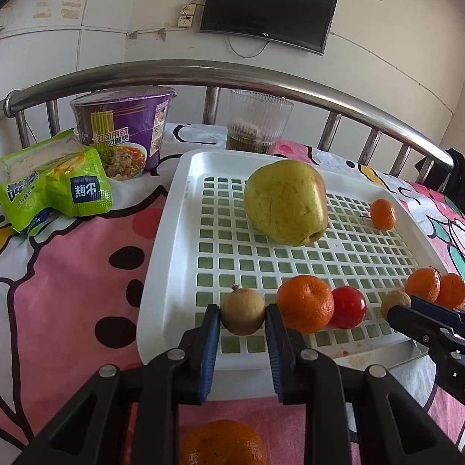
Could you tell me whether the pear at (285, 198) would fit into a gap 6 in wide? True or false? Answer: True
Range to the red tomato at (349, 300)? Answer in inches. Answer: 5.3 in
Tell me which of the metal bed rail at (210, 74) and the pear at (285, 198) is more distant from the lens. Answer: The metal bed rail
